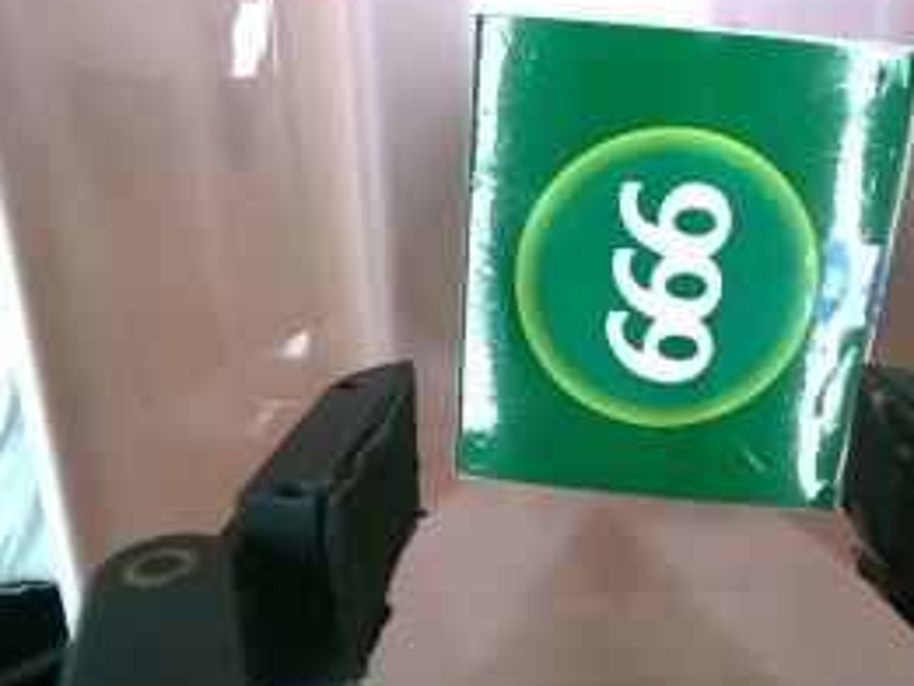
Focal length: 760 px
Could you estimate how far the green carton is from the camera?
=> 13.3 cm
How much is the width of the green carton?
=> 7.2 cm
